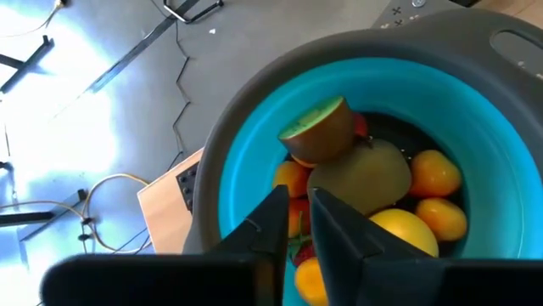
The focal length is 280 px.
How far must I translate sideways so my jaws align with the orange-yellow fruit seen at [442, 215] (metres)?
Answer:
0.097 m right, roughly.
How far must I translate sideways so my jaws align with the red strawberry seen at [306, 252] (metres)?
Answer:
0.013 m right, roughly.
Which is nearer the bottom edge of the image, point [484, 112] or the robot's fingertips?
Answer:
The robot's fingertips are closer to the bottom edge than point [484, 112].
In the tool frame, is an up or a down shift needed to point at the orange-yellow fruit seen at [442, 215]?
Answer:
Go down.
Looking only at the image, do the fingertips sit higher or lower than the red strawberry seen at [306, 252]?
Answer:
In the image, the fingertips appear higher than the red strawberry seen at [306, 252].
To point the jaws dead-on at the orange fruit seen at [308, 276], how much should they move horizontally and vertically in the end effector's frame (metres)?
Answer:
It's 0.013 m right and 0.080 m down.
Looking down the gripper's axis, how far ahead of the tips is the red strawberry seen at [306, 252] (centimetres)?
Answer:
Still 6.2 cm.
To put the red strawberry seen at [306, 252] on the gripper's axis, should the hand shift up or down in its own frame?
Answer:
Shift down.
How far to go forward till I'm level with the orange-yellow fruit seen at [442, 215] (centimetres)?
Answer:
Around 5.3 cm forward.
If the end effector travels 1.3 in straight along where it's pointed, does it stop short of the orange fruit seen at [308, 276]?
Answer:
Yes
